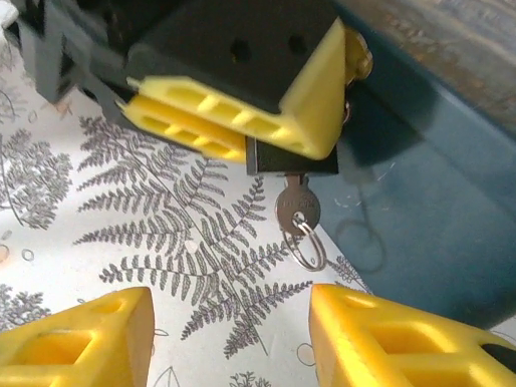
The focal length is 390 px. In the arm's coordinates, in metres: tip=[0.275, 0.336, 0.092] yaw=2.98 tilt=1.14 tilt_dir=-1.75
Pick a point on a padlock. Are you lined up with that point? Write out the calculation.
Padlock: at (289, 159)
Going straight down, the gripper lands at: (222, 375)
Error right in the image ≈ 0.019 m
Error up in the image ≈ 0.045 m
Image right, in the arm's axes = (cos(yaw), sin(yaw)) = (cos(2.98), sin(2.98)) = (-0.987, 0.161)
Image up, in the arm's axes = (-sin(yaw), cos(yaw)) = (-0.161, -0.987)
Move = error right × image right + error up × image up = 0.019 × (-0.987, 0.161) + 0.045 × (-0.161, -0.987) = (-0.026, -0.041) m
New position = tip + move = (0.275, 0.336) + (-0.026, -0.041) = (0.249, 0.295) m
Length of the move = √((-0.026)² + (-0.041)²) = 0.049 m
Lined up (within 0.02 m)? 0.049 ≥ 0.02, so no
